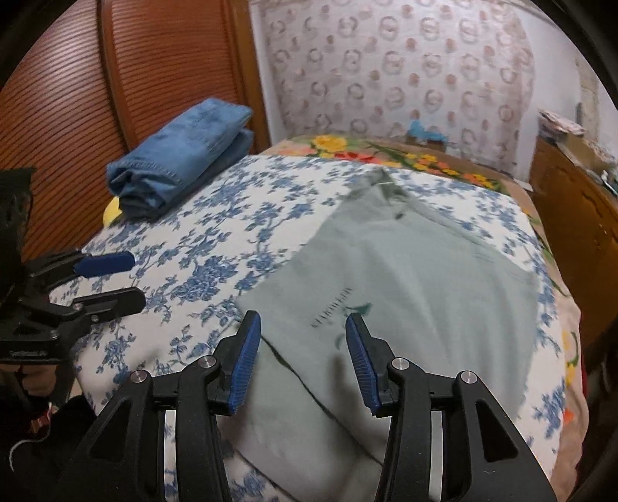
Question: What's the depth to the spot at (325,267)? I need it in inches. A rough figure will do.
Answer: approx. 8 inches

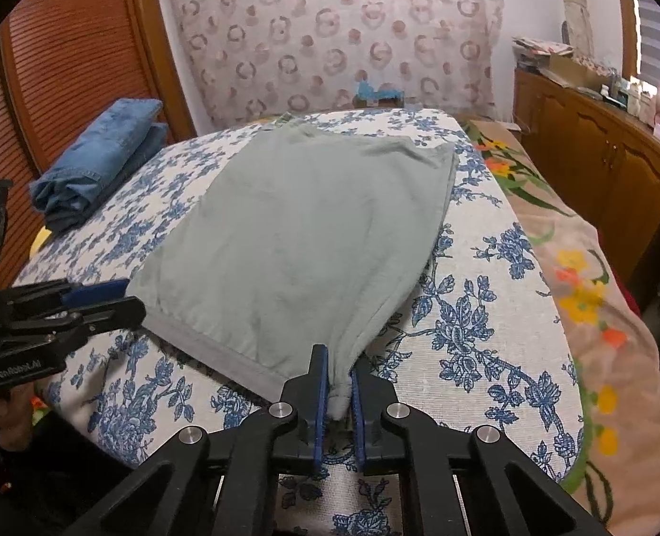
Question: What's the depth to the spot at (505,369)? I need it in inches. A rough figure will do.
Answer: approx. 4 inches

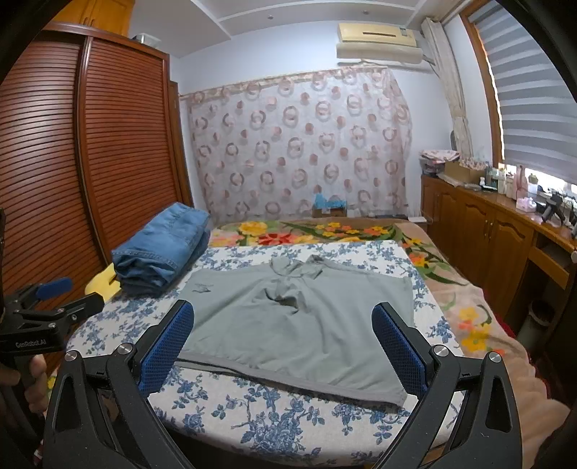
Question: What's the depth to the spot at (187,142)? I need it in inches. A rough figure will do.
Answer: approx. 84 inches

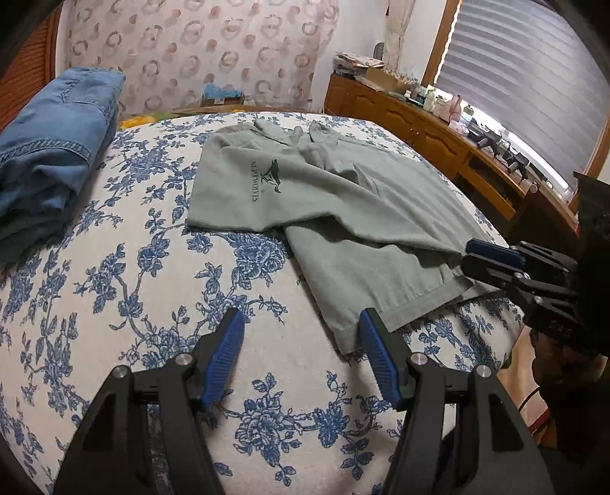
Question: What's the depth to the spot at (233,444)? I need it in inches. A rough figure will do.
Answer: approx. 3 inches

